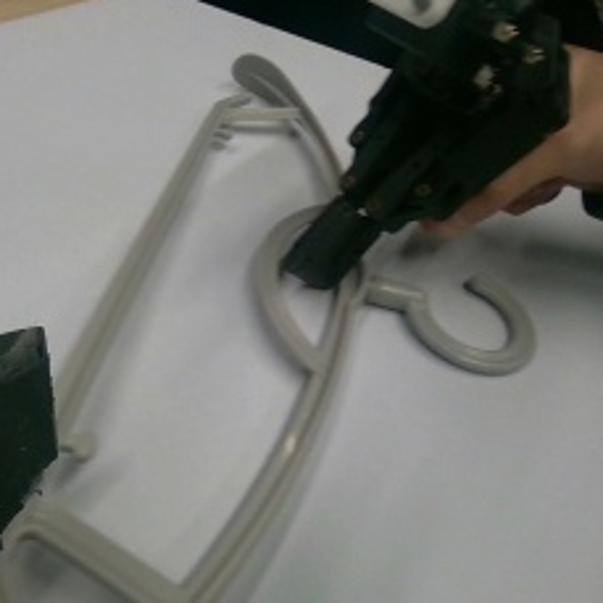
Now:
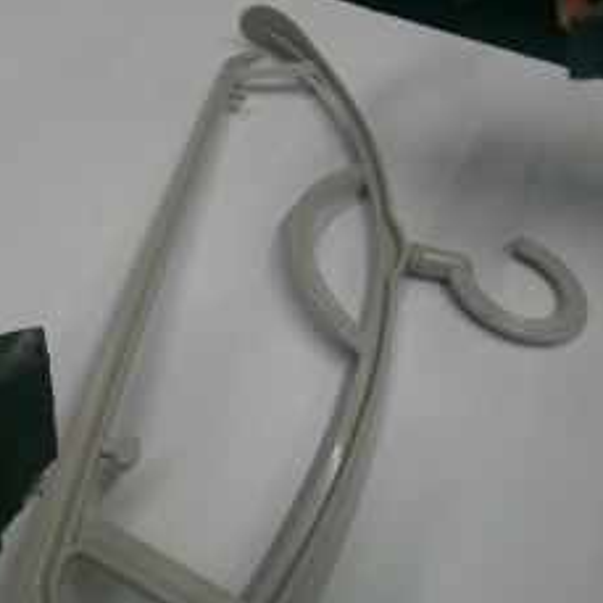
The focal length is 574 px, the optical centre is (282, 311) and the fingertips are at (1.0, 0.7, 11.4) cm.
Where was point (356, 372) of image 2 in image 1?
[308, 389]
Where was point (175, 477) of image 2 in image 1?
[132, 473]
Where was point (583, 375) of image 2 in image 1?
[528, 403]
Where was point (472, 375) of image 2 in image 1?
[421, 397]
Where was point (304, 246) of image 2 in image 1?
[271, 272]
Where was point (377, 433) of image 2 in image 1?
[326, 443]
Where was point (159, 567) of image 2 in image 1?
[107, 552]
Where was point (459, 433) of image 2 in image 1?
[405, 448]
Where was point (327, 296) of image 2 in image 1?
[289, 318]
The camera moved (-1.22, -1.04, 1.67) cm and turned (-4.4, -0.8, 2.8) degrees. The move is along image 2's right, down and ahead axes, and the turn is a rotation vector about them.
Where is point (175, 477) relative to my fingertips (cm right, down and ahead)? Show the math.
Match in image 1: (132, 473)
Lens distortion: small
Corrected for the turn = (132, 473) rotated by (4.4, 0.8, -2.8) degrees = (150, 433)
Parallax in y = 433 - 477 = -44 px
Pixels from centre = 433 - 311 = 122 px
Depth = (focal length · move down - pixels from centre · move ahead) / parallax = (574 · (-1.04) - 122 · 1.67) / (-44) = (-596.96 - 203.74) / (-44) = -800.7 / (-44) = 18.2 cm
Right of the camera = (x - centre x) · depth / focal length = (175 - 282) · 18.2 / 574 = -3.4 cm
Down from the camera = (y - centre y) · depth / focal length = (477 - 311) · 18.2 / 574 = 5.3 cm
From the fingertips = (right, down, depth) - fingertips = (-3.4, 5.3, 18.2) - (1.0, 0.7, 11.4) = (-4.4, 4.6, 6.8) cm
Between the fingers? no
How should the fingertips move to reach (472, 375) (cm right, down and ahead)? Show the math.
Match in image 1: (421, 397)
Lens distortion: small
Corrected for the turn = (421, 397) rotated by (4.4, 0.8, -2.8) degrees = (431, 346)
Parallax in x = 431 - 472 = -41 px
Pixels from centre = 431 - 282 = 149 px
Depth = (focal length · move right - pixels from centre · move ahead) / parallax = (574 · (-1.22) - 149 · 1.67) / (-41) = (-700.28 - 248.83) / (-41) = -949.11 / (-41) = 23.1 cm
Right of the camera = (x - centre x) · depth / focal length = (472 - 282) · 23.1 / 574 = 7.6 cm
Down from the camera = (y - centre y) · depth / focal length = (375 - 311) · 23.1 / 574 = 2.6 cm
From the fingertips = (right, down, depth) - fingertips = (7.6, 2.6, 23.1) - (1.0, 0.7, 11.4) = (6.6, 1.9, 11.7) cm
Between the fingers? no
